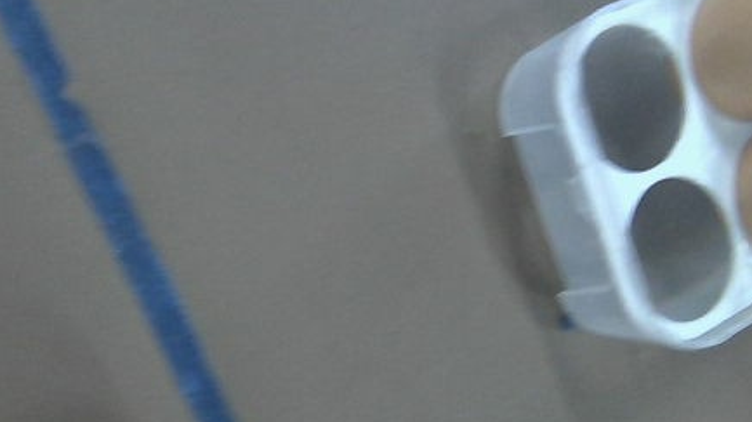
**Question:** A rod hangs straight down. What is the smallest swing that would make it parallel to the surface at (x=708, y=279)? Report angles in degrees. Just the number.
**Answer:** 1

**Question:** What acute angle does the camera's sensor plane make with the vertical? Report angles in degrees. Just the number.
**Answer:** 64

